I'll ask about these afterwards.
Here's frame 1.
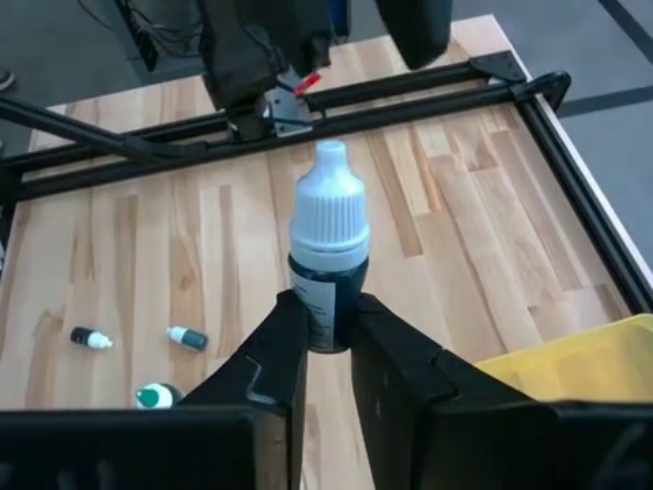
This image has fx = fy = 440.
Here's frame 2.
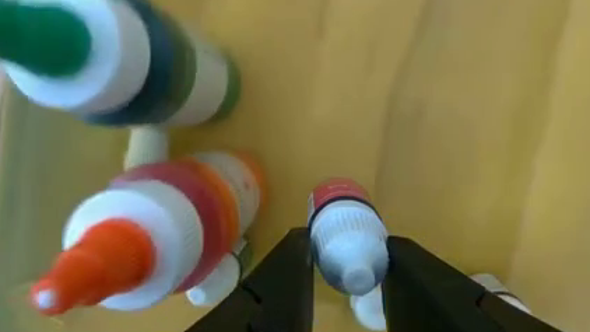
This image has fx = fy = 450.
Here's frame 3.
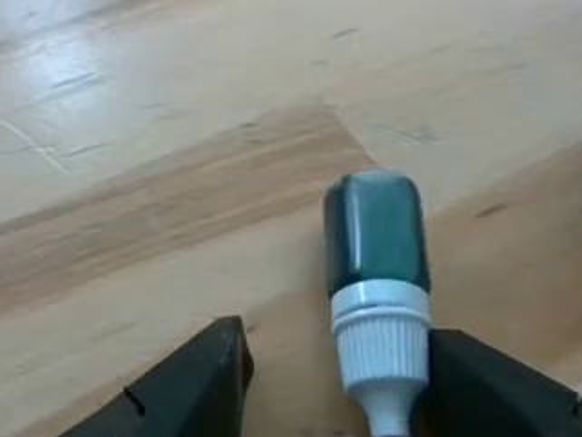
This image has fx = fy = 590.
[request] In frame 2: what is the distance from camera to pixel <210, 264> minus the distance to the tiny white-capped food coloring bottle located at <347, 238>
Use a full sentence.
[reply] Pixel <210, 264> is farther from the camera than the tiny white-capped food coloring bottle located at <347, 238> by 2.2cm.
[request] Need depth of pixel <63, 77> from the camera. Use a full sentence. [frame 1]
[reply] From where the picture was taken, pixel <63, 77> is about 191.7cm away.
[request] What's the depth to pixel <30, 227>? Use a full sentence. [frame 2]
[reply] From where the picture was taken, pixel <30, 227> is about 14.9cm away.
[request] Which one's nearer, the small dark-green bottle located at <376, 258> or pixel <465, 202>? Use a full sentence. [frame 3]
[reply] Between pixel <465, 202> and the small dark-green bottle located at <376, 258>, the nearer to the camera turns out to be the small dark-green bottle located at <376, 258>.
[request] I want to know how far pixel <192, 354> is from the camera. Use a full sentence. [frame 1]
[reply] The image puts pixel <192, 354> at a depth of 48.7cm.
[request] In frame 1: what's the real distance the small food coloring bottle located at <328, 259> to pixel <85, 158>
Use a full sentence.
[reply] The vector from the small food coloring bottle located at <328, 259> to pixel <85, 158> has a length of 65.9cm.
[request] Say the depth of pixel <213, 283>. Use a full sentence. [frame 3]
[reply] The distance between the lens and pixel <213, 283> is 11.1cm.
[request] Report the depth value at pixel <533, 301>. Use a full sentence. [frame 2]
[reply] The estimated depth of pixel <533, 301> from the camera is 18.7cm.
